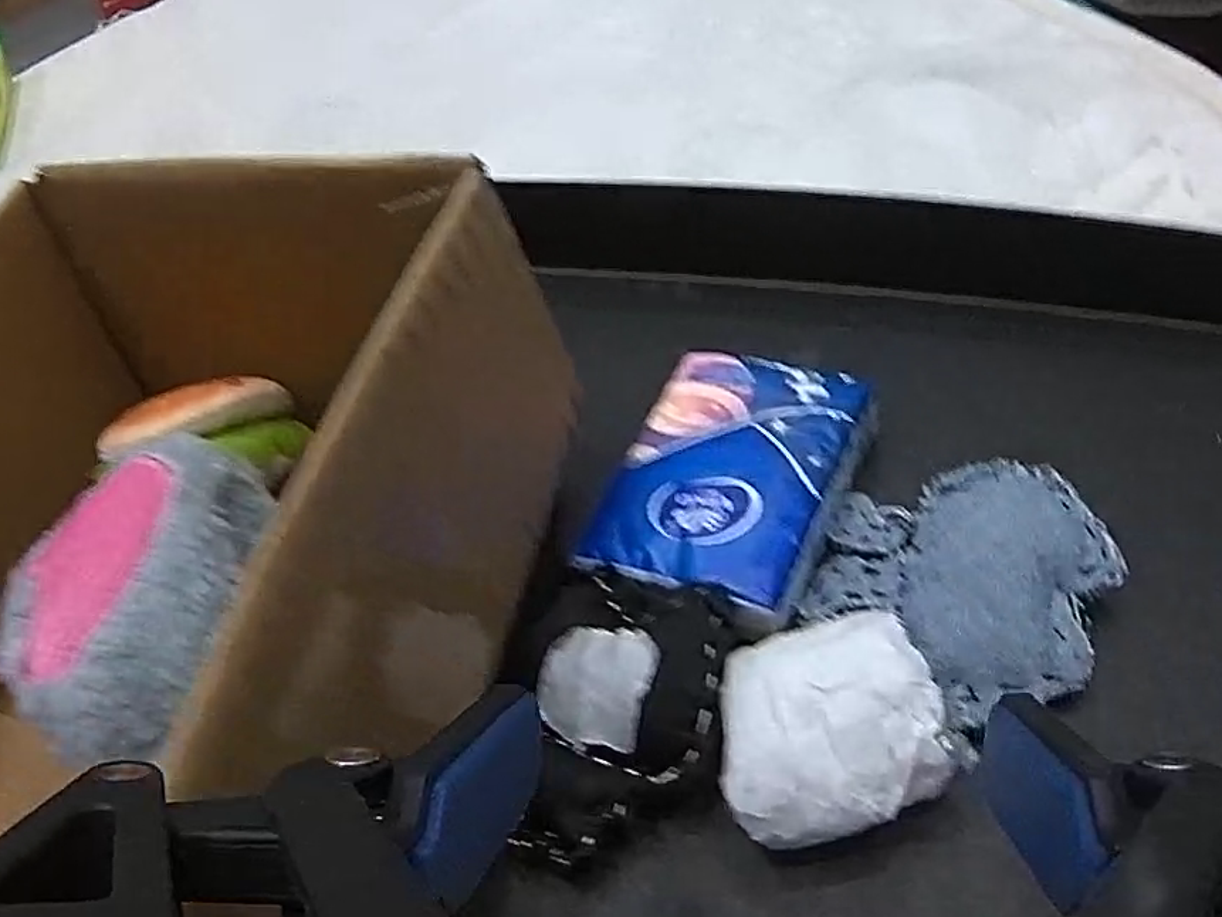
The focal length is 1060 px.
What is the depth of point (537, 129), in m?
0.38
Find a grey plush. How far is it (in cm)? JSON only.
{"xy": [135, 606], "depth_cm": 15.3}
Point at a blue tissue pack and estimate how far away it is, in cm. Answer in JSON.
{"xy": [735, 484], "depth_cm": 22.5}
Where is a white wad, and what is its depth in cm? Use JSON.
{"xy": [835, 726], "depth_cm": 18.2}
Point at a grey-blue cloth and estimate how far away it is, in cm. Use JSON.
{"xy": [1005, 584], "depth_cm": 20.7}
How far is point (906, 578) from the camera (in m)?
0.22
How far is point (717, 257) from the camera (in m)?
0.29
